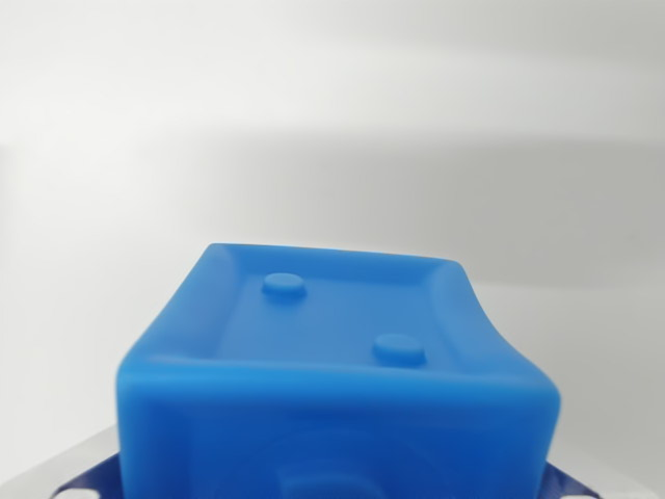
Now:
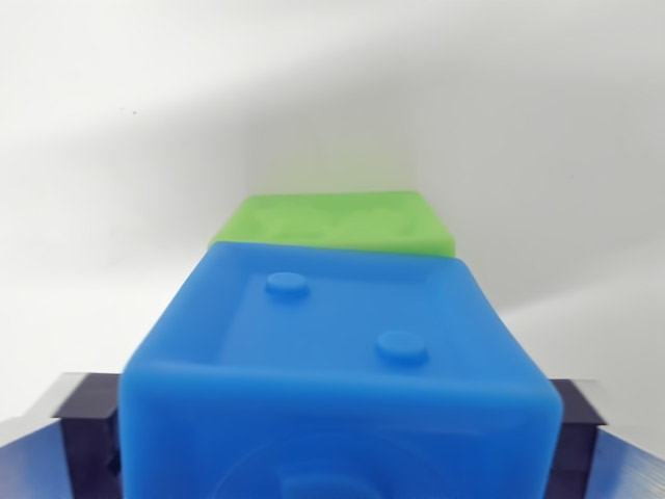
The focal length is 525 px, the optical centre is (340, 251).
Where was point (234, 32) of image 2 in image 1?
out of view
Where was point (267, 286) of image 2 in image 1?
moved
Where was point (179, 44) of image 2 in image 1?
out of view
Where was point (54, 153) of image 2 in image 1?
out of view
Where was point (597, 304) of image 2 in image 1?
[61, 287]
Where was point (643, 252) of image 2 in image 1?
[97, 259]
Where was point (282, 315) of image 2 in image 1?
moved
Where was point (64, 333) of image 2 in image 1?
out of view
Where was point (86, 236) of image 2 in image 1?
out of view
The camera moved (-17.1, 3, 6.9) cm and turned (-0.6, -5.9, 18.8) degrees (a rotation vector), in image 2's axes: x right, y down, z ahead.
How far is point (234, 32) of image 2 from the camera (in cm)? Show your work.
Match in image 1: out of view, so can't triangulate
Depth ≈ 15.1 cm
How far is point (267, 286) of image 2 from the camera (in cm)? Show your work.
Match in image 1: it moved, so can't triangulate
Depth ≈ 9.2 cm
